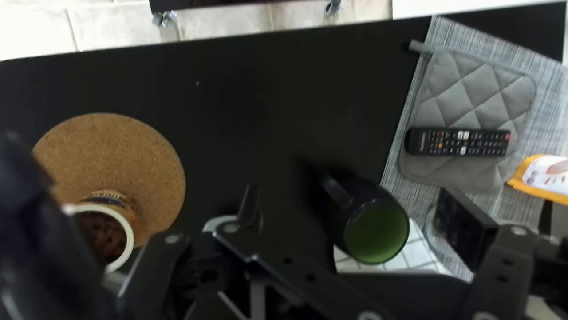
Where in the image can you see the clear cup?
(432, 238)

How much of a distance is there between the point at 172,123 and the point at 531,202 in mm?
609

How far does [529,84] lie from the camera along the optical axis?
51.4cm

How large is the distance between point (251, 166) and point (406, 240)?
0.223m

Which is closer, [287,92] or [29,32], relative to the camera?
[287,92]

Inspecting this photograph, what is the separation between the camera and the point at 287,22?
114.2cm

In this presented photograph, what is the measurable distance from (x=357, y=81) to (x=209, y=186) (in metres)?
0.251

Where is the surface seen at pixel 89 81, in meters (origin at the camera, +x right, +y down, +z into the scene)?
(-0.230, -0.093, 0.383)

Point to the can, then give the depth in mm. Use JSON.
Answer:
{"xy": [109, 235], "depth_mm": 392}

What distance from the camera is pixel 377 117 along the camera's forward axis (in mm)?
473

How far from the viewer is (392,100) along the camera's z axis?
472 millimetres

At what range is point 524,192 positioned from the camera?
564 millimetres

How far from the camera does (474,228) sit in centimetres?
12.8

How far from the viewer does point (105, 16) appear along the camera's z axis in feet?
3.294

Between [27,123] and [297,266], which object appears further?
[27,123]

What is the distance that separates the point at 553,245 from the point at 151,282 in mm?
132

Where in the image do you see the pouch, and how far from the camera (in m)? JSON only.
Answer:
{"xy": [548, 177], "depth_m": 0.499}

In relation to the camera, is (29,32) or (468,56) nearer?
(468,56)

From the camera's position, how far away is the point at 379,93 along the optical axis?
46.5cm

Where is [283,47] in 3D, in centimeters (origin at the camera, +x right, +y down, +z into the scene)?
(-0.2, -14.7, 42.2)
